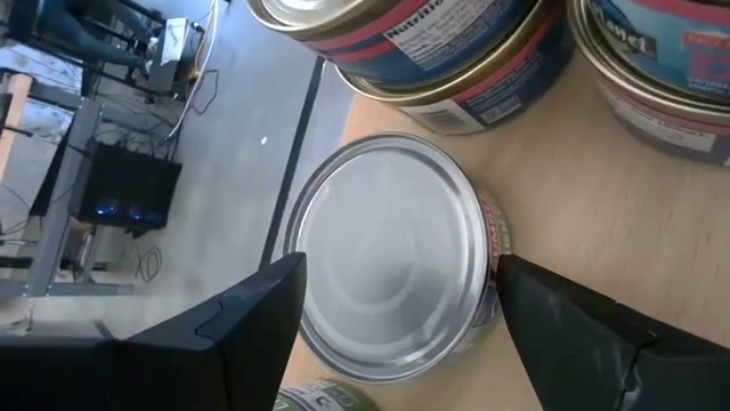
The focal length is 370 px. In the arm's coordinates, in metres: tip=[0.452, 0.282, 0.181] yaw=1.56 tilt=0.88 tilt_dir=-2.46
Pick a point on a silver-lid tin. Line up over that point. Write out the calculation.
Silver-lid tin: at (394, 268)
Going straight down, the gripper lands at: (404, 274)
Error right in the picture ≈ -0.004 m
Error up in the picture ≈ 0.002 m
Picture right, in the arm's axes = (cos(yaw), sin(yaw)) = (cos(1.56), sin(1.56)) = (0.011, 1.000)
Picture up, in the arm's axes = (-sin(yaw), cos(yaw)) = (-1.000, 0.011)
Move = error right × picture right + error up × picture up = -0.004 × (0.011, 1.000) + 0.002 × (-1.000, 0.011) = (-0.002, -0.004) m
Target = tip + move = (0.452, 0.282) + (-0.002, -0.004) = (0.450, 0.278) m
Length of the move = √((-0.002)² + (-0.004)²) = 0.004 m
Lined up to begin with (within 0.02 m)? 0.004 < 0.02, so yes
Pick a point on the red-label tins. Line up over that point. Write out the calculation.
Red-label tins: at (445, 53)
Going straight down, the gripper lands at: (404, 274)
Error right in the picture ≈ 0.025 m
Error up in the picture ≈ 0.054 m
Picture right, in the arm's axes = (cos(yaw), sin(yaw)) = (cos(1.56), sin(1.56)) = (0.011, 1.000)
Picture up, in the arm's axes = (-sin(yaw), cos(yaw)) = (-1.000, 0.011)
Move = error right × picture right + error up × picture up = 0.025 × (0.011, 1.000) + 0.054 × (-1.000, 0.011) = (-0.054, 0.026) m
Target = tip + move = (0.452, 0.282) + (-0.054, 0.026) = (0.398, 0.308) m
Length of the move = √((-0.054)² + 0.026²) = 0.060 m
Lined up to begin with (within 0.02 m)? 0.060 ≥ 0.02, so no
